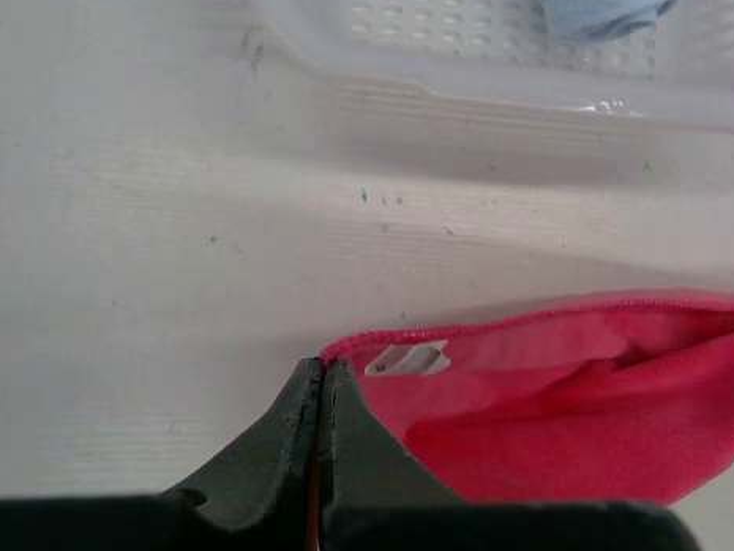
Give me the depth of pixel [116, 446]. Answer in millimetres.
About 291 mm.
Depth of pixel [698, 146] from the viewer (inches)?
That's 13.5 in.
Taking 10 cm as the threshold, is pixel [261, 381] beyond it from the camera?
yes
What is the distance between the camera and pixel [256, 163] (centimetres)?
About 30.2 cm from the camera.
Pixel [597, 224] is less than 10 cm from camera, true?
no
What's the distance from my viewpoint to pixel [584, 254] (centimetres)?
That's 33.1 cm.
